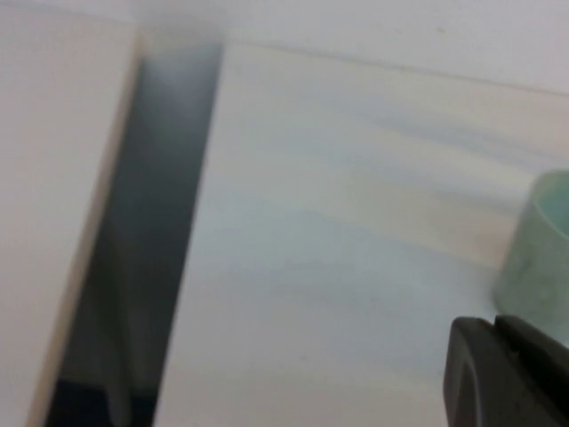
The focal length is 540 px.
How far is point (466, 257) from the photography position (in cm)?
38.2

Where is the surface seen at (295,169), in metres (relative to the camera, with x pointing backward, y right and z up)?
(-0.419, 0.011, 0.040)

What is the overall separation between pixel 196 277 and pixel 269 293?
0.046 m

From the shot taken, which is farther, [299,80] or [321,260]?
[299,80]

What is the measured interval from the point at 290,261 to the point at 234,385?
95 mm

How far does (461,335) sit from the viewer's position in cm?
10.3

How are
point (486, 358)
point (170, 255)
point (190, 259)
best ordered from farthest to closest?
point (170, 255)
point (190, 259)
point (486, 358)

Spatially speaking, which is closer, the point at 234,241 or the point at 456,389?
the point at 456,389

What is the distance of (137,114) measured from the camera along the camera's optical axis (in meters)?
0.604

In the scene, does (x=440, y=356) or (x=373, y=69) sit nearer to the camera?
(x=440, y=356)

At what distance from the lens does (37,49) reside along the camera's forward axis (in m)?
0.487

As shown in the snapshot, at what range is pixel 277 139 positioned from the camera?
0.442 meters

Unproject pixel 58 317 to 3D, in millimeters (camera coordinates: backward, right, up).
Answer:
(-305, -125, -54)

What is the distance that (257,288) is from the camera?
33.2cm

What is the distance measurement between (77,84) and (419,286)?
12.87 inches

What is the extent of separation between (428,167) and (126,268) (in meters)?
0.491

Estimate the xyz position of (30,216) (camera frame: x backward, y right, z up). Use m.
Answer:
(-0.350, -0.162, 0.003)

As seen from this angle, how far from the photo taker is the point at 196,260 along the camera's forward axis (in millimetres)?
339

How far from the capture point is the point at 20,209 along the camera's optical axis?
353 mm

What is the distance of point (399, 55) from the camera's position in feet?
1.847

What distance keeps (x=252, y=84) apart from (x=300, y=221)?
0.174 meters

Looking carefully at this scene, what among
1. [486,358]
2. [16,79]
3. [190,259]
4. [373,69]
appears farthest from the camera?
[373,69]
